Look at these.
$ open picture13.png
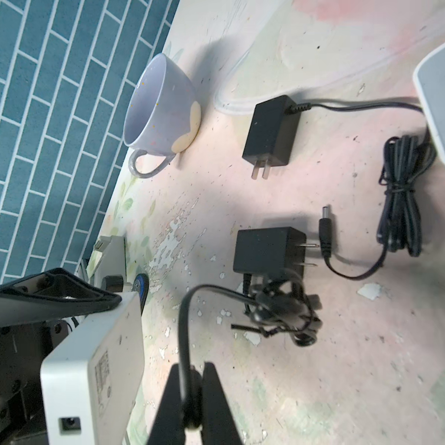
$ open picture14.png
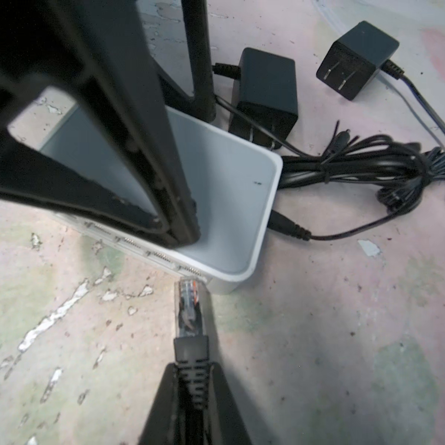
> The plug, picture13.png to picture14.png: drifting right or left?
Right
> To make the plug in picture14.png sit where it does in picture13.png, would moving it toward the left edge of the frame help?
Yes
